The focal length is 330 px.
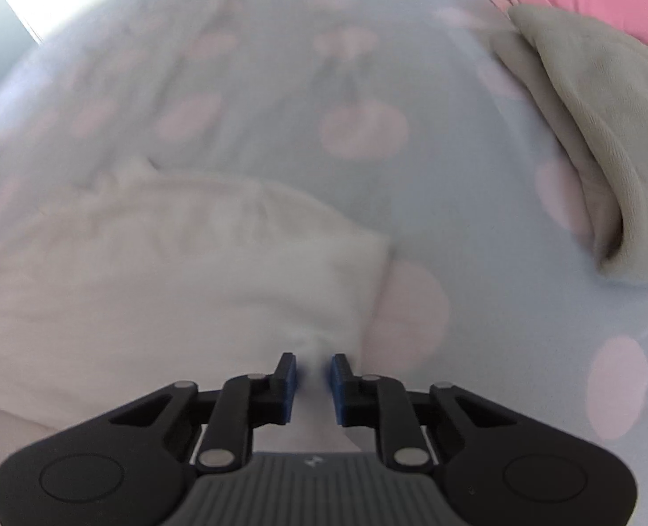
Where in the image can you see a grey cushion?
(609, 131)

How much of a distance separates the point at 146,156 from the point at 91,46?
0.58 m

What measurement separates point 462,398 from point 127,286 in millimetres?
240

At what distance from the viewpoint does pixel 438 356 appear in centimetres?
18.2

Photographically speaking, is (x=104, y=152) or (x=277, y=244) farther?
(x=104, y=152)

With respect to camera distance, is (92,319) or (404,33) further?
(404,33)

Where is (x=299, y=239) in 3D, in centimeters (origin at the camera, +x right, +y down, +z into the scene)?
(-1.6, -1.6, 21.9)

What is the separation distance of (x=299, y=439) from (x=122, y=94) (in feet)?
1.50

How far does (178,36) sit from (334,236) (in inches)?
17.81

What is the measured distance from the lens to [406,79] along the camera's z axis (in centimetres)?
28.1

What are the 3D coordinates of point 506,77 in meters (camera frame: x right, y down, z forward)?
(0.194, -0.200, 0.276)

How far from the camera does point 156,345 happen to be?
0.671 ft

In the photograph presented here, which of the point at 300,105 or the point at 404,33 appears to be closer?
the point at 300,105

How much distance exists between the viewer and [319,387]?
6.67 inches

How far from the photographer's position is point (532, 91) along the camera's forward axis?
244 millimetres

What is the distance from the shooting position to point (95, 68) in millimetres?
423

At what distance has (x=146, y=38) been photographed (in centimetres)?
42.9

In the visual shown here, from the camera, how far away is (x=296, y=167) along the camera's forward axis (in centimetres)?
24.9
